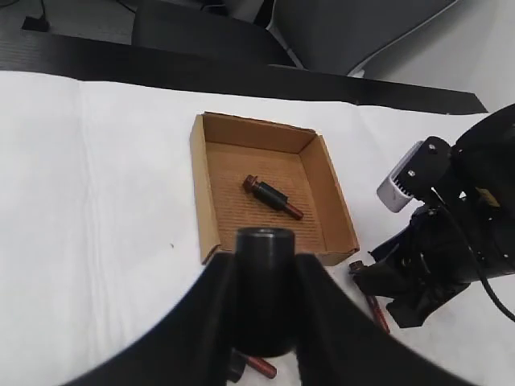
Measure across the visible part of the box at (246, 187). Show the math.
Real size ≈ 16.1 cm
Edge pixels: (194, 186), (342, 191)
Size in pixels = sqrt((342 - 194)^2 + (191 - 186)^2) = 148 px
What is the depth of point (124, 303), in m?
0.32
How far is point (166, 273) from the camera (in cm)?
34.6
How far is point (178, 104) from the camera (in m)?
0.47
